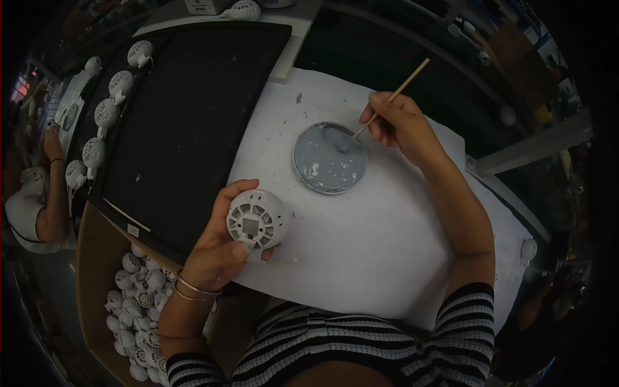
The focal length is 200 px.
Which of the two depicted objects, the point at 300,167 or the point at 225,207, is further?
the point at 300,167

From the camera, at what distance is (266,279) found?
0.826ft

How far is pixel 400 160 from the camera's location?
274mm

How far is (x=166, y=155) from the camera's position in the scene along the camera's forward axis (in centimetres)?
24.7

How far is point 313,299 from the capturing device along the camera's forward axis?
0.25 m

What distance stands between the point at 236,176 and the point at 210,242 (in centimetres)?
11.2

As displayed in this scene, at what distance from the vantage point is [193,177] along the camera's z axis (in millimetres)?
234

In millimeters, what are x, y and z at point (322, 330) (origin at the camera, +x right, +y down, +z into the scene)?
(30, 166, 199)

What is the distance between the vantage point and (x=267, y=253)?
0.21 m

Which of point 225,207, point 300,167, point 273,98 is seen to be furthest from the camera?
point 273,98

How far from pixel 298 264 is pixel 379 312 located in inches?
5.79

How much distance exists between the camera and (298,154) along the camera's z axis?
0.26 m

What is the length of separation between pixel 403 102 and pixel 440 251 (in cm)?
23.7

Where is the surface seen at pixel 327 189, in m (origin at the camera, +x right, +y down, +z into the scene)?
(0.038, -0.007, 0.252)

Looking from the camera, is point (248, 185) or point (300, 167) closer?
point (248, 185)

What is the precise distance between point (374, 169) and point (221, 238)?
222mm

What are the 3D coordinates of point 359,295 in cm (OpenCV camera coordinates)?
(8.7, 14.3, 24.8)

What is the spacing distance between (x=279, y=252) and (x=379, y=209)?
0.15 m

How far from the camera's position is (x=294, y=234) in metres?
0.26

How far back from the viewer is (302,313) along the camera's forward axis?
307 mm

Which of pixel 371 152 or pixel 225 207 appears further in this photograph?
pixel 371 152

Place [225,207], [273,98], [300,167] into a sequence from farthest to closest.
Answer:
[273,98]
[300,167]
[225,207]

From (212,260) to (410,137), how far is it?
23.2 cm
